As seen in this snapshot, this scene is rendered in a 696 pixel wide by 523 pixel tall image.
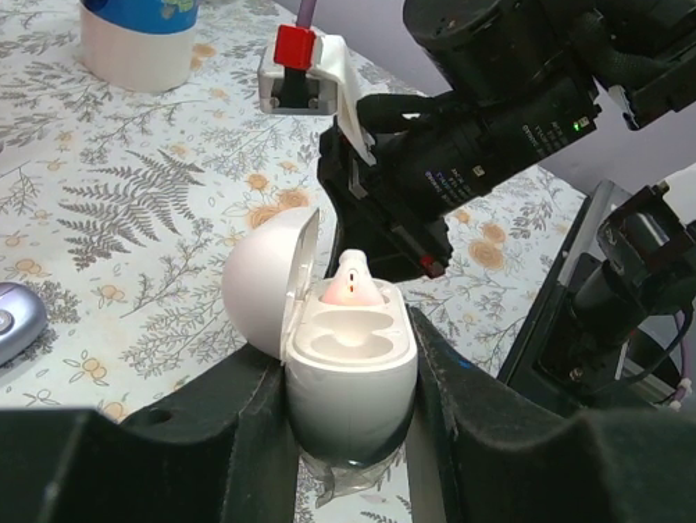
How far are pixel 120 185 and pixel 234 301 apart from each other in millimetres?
410

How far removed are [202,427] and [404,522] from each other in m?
0.321

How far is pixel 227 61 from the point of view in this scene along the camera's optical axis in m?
0.651

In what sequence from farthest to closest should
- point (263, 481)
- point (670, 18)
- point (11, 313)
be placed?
point (11, 313)
point (670, 18)
point (263, 481)

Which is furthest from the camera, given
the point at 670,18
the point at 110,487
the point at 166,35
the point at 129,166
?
the point at 166,35

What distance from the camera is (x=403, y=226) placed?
309mm

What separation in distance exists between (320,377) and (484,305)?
0.435 meters

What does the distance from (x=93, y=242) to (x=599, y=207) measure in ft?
1.926

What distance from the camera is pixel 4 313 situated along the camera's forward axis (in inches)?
13.03

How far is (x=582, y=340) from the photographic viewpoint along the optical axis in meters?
0.503

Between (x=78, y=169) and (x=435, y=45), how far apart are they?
0.354 m

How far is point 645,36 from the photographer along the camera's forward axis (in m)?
0.245

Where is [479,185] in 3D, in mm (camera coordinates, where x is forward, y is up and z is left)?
(300, 42, -73)

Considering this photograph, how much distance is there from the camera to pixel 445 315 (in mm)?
482

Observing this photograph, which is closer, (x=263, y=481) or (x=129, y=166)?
(x=263, y=481)

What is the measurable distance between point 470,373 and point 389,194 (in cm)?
20.5

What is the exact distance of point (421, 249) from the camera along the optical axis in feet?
1.052

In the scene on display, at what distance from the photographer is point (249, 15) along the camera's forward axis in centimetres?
75.2

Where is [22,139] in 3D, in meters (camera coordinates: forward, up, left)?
(0.466, 0.104, 0.279)

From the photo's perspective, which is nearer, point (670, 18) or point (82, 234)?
point (670, 18)

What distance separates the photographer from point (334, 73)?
0.879 feet

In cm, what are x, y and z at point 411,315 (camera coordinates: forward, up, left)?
(13.3, -1.3, -1.6)
